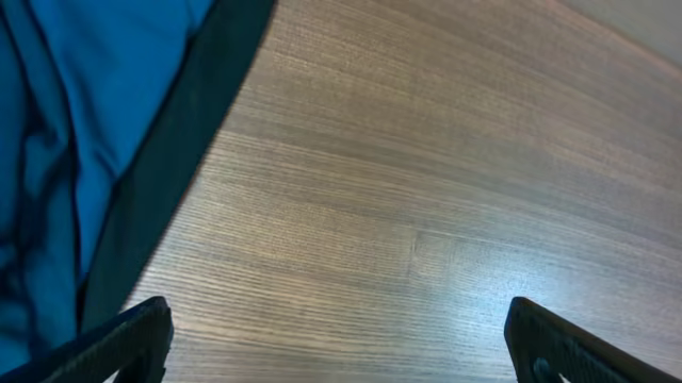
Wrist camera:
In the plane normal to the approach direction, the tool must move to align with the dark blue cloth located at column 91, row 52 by 0.15 m to the left and 0.06 m up.
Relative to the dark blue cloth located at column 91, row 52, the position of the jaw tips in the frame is lower.
